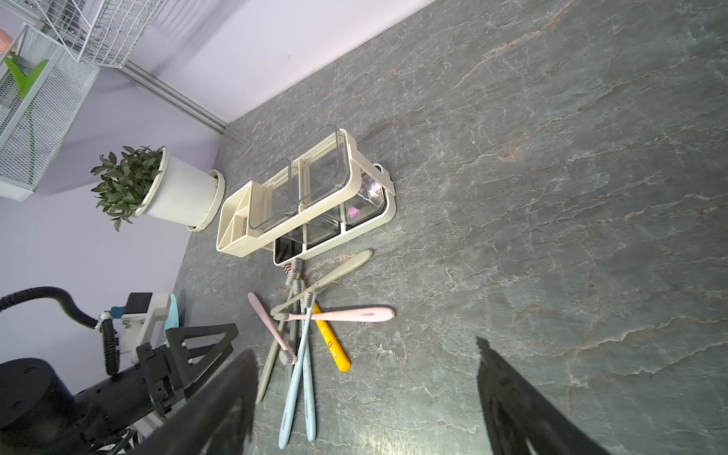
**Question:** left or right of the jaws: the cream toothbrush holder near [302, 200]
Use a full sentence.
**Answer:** Relative to the gripper, the cream toothbrush holder near [302, 200] is on the left.

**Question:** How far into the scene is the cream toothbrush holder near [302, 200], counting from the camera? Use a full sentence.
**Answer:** Along the camera's viewing axis, the cream toothbrush holder near [302, 200] is 11.3 inches out.

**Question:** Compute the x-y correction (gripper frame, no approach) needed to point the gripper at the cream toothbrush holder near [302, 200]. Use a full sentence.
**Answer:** Aligning the claw with the cream toothbrush holder near [302, 200] in the gripper's own frame takes 2.9 inches to the left and 0.8 inches down.

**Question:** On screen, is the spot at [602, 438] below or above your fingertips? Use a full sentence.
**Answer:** In the 2D image, the spot at [602, 438] is below the fingertips.

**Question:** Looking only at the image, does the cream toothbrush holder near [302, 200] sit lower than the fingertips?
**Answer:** No.

